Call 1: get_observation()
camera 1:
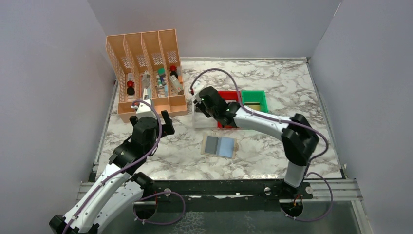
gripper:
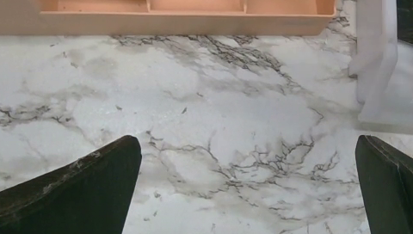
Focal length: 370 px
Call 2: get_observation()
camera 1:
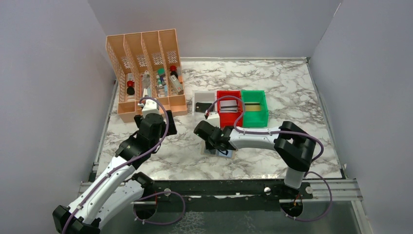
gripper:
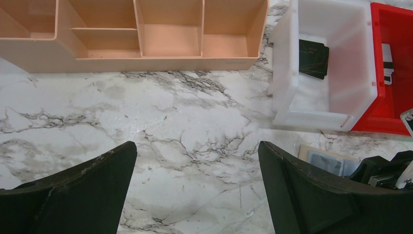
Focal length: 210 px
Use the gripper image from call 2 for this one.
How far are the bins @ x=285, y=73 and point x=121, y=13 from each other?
9.0 inches

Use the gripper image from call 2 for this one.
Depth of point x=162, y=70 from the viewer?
12.4 inches

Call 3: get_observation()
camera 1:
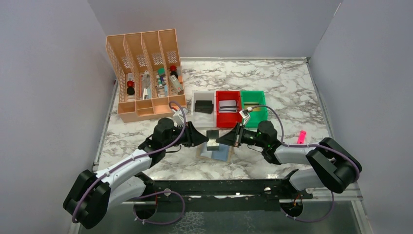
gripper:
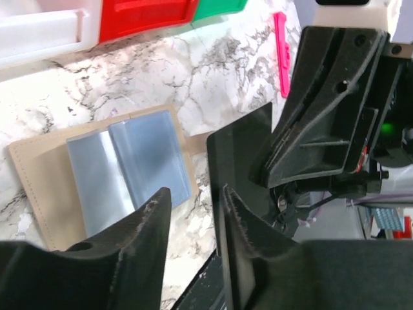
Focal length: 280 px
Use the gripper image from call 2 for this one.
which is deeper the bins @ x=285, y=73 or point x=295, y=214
the bins @ x=285, y=73

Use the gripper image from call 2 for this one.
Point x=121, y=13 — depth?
10.7 inches

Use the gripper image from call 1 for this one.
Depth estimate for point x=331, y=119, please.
13.4 inches

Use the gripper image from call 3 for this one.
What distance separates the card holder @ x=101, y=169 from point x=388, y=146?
11.1 inches

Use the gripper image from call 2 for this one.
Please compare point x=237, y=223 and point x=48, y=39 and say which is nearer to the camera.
point x=48, y=39

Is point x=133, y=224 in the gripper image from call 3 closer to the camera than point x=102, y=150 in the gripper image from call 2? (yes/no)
yes

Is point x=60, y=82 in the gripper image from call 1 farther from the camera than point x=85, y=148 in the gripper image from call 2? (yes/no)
yes

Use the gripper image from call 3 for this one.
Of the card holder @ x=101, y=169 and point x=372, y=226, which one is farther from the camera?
point x=372, y=226

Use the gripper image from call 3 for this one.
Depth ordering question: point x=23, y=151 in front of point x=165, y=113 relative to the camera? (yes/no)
yes

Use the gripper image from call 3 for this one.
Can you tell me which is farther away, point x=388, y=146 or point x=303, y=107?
point x=388, y=146

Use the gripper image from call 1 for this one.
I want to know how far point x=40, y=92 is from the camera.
13.2 inches

